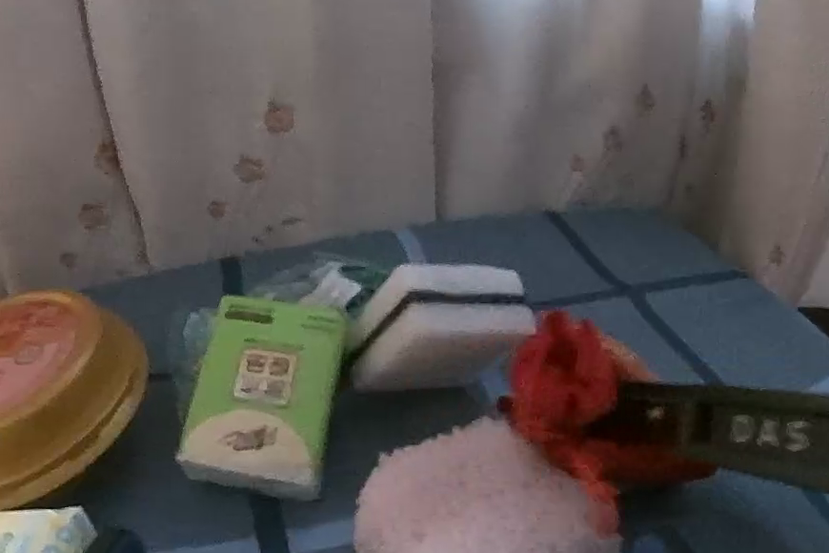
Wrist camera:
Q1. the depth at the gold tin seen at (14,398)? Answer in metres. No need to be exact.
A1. 0.17m

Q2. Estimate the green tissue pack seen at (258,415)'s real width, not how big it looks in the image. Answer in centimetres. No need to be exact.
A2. 5cm

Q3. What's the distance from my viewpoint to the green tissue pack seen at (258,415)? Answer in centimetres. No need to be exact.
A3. 19cm

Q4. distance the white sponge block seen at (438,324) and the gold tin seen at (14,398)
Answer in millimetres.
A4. 149mm

